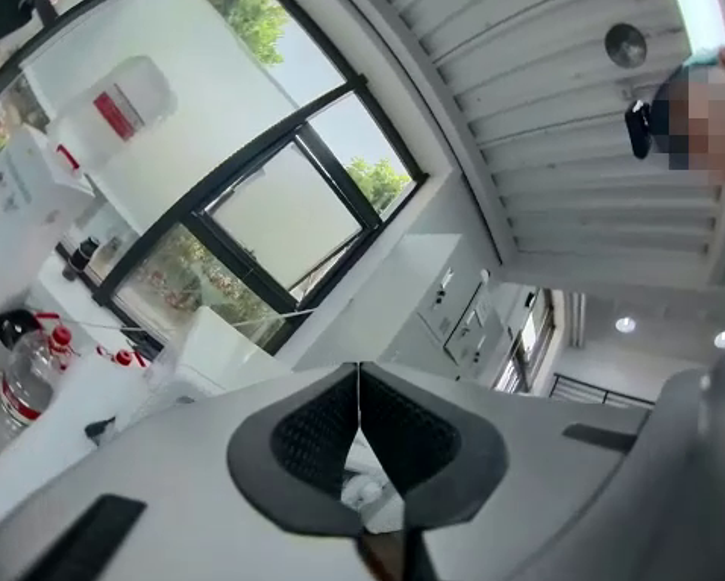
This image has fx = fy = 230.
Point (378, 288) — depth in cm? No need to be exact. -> 118
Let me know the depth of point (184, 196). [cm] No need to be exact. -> 92
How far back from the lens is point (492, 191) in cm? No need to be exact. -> 176
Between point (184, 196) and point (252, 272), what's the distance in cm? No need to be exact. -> 55
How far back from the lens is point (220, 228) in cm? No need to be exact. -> 109
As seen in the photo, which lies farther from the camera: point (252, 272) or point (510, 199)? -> point (510, 199)
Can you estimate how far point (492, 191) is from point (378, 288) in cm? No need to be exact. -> 148
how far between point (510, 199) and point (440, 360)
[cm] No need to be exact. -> 166
